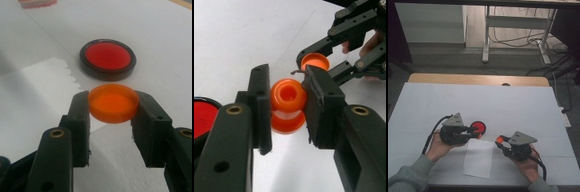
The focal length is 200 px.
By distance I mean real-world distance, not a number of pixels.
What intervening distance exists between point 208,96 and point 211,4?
0.216m

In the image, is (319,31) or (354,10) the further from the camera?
(319,31)

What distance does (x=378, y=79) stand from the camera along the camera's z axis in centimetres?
30.7

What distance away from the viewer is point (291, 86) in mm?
102

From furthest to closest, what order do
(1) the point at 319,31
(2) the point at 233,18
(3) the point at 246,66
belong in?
(1) the point at 319,31, (2) the point at 233,18, (3) the point at 246,66

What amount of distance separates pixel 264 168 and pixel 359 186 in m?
0.136

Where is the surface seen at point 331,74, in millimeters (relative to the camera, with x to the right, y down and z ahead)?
(38, -20, 185)

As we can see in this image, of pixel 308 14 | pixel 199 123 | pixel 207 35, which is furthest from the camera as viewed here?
pixel 308 14

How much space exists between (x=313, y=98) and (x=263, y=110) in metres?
0.024

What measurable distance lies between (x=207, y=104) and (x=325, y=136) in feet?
0.505

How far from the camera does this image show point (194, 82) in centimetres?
22.8

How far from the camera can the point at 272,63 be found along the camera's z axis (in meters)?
0.281

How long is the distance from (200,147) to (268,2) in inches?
15.16

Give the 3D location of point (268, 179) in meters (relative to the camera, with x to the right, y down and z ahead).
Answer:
(-0.020, 0.077, 0.177)

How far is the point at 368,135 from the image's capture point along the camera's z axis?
6.3 cm

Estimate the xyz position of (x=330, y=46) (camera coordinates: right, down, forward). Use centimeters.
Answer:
(4.1, -5.1, 20.6)

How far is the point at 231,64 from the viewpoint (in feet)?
0.859

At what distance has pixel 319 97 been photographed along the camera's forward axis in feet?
0.276

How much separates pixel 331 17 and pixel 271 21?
0.131m

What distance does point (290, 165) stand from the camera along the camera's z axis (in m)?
0.191

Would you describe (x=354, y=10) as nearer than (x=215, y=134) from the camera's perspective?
No

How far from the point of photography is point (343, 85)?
0.284 m

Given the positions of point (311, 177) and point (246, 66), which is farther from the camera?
point (246, 66)
